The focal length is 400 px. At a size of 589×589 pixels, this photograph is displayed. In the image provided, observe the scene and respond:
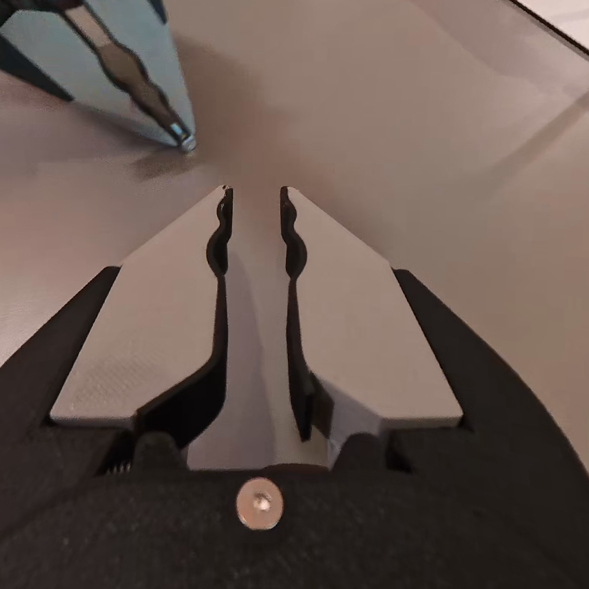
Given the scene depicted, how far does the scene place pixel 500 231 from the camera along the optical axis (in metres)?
0.219

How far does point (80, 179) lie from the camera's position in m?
0.219

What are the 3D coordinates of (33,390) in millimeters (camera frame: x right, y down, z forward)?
(-44, 15, 67)

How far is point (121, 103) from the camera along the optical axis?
18.8 centimetres

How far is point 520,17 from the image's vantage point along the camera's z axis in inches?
11.08

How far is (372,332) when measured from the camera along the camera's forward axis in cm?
8.3

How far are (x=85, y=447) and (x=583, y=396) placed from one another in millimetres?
202

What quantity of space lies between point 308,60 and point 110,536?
11.33 inches

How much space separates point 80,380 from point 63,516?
0.075 feet

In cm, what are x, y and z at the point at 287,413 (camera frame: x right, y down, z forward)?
(-0.5, 4.8, 18.3)

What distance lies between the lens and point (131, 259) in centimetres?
9.4

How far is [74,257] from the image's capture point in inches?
7.98

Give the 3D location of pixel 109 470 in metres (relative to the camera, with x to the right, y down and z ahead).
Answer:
(-0.027, 0.025, 0.061)

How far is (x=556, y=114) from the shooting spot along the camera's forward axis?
9.79 inches

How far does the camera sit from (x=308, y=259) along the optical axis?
9.8cm
